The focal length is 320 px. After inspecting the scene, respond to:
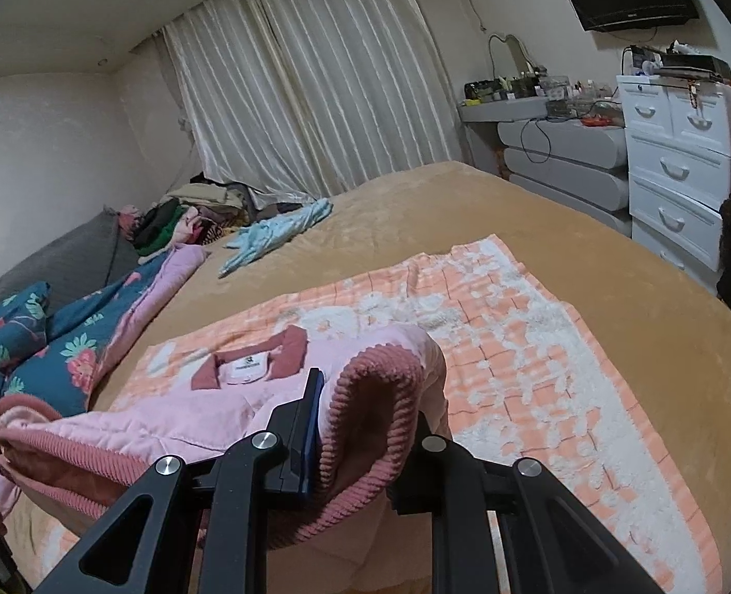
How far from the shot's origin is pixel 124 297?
980 mm

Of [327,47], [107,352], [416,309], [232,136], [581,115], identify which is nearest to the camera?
[416,309]

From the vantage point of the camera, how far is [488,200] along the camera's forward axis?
33.68 inches

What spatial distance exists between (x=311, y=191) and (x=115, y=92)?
2.458 metres

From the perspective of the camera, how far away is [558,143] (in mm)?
1262

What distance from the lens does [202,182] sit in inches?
94.69

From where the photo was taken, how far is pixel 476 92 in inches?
85.82

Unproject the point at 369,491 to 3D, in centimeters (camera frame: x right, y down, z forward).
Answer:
(0.2, 5.1, 7.2)

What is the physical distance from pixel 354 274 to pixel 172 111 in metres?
2.871

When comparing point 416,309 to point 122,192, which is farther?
point 122,192

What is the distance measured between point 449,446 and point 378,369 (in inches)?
1.17

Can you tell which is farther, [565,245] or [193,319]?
[193,319]

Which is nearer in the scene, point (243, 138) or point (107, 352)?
point (107, 352)

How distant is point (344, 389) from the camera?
0.075 m

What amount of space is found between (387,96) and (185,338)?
241.7cm

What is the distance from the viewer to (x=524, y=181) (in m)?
1.786

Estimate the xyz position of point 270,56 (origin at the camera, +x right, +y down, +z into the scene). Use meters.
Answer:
(-0.745, -1.995, 1.974)

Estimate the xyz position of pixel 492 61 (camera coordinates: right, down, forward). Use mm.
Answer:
(1124, -2036, 2016)

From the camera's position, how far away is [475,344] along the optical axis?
40.3 centimetres

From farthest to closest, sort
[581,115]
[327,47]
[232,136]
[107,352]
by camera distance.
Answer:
[232,136] → [327,47] → [581,115] → [107,352]

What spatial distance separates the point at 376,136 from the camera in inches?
95.39

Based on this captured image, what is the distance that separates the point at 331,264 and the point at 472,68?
2.594 m

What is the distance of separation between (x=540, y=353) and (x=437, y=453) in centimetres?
33.9
